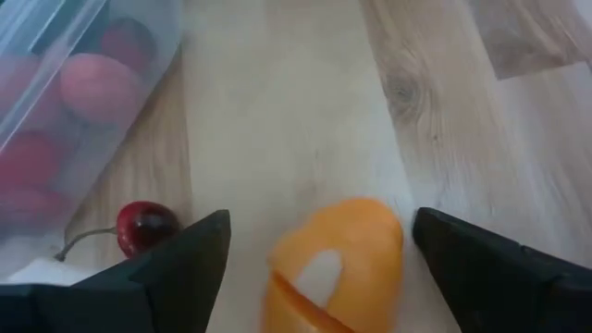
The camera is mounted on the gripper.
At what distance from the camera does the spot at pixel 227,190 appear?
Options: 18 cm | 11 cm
11 cm
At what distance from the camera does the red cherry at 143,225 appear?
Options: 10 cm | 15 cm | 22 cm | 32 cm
10 cm
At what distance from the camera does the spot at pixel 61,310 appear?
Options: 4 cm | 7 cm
4 cm
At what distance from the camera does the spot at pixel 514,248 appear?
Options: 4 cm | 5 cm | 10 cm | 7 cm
7 cm
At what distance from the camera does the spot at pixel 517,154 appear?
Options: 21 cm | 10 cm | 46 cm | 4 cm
10 cm
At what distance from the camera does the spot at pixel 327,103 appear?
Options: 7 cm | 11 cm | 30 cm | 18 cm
11 cm
